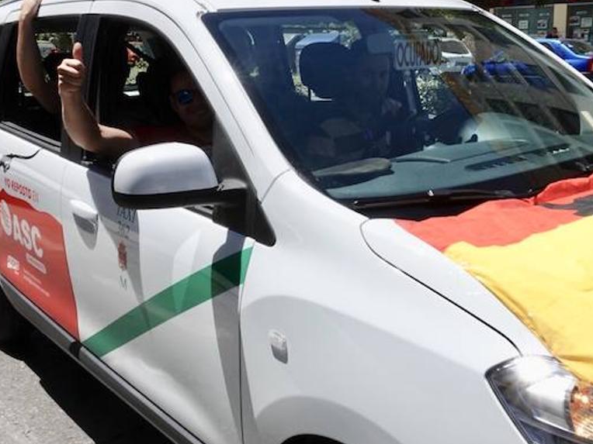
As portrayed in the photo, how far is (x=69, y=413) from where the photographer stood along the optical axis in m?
3.93

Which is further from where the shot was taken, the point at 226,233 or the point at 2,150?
the point at 2,150

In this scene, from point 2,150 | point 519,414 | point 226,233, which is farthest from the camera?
point 2,150

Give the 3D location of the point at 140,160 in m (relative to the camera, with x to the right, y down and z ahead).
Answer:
(-0.42, -0.17, 2.18)

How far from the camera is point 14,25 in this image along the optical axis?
3.92 metres

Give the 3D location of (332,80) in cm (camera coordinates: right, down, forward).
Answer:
(12, -47, 258)

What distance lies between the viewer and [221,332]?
87.9 inches

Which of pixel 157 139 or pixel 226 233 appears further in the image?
pixel 157 139

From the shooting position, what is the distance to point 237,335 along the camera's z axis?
2152mm

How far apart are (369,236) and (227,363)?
0.63m

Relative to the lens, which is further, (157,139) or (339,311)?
(157,139)

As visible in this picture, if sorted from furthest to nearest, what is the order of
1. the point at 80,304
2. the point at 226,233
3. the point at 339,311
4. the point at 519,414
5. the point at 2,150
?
the point at 2,150
the point at 80,304
the point at 226,233
the point at 339,311
the point at 519,414

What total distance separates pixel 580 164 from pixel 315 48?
38.3 inches

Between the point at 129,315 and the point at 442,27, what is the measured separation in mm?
1566

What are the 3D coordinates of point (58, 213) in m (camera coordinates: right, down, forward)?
(-0.92, -0.03, 3.19)

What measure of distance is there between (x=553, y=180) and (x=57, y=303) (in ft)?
6.97

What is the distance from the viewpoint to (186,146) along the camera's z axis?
2.24 m

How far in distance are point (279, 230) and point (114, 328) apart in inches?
43.5

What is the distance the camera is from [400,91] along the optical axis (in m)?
2.66

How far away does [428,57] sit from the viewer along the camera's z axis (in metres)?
2.81

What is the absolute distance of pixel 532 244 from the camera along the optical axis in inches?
71.8

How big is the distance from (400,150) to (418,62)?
50cm

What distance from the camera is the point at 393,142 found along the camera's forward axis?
8.07 feet
